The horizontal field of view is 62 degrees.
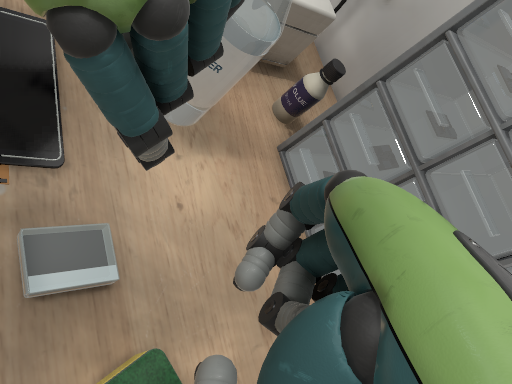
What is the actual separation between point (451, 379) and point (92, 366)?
27.9 centimetres

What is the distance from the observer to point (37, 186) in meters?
0.320

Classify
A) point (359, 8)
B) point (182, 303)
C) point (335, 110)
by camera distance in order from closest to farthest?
1. point (182, 303)
2. point (335, 110)
3. point (359, 8)

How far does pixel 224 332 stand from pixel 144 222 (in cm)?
11.7

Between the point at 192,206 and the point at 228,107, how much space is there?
14.5 cm

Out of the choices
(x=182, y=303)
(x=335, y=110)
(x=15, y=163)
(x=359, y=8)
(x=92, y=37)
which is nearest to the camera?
(x=92, y=37)

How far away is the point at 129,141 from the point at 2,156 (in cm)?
21.7

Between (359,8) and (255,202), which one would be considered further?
(359,8)

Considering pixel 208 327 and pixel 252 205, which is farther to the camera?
pixel 252 205

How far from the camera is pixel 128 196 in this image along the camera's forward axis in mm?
363

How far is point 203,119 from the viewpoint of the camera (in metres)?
0.457

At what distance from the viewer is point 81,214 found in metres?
0.332

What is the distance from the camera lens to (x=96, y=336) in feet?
0.992

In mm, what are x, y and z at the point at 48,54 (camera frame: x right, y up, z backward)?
(-179, 119, -368)

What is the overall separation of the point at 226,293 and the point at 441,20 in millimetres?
429

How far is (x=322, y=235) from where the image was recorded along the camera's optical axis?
17.0 centimetres

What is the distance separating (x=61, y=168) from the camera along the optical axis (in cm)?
33.7

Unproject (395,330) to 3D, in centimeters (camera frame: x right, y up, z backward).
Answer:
(2.8, -2.8, -8.5)

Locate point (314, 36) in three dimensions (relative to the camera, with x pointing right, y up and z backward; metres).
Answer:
(0.074, 0.198, -0.542)

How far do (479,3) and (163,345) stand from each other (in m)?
0.367

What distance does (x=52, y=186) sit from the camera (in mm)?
327

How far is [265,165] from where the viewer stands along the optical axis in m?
0.489

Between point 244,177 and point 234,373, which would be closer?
point 234,373
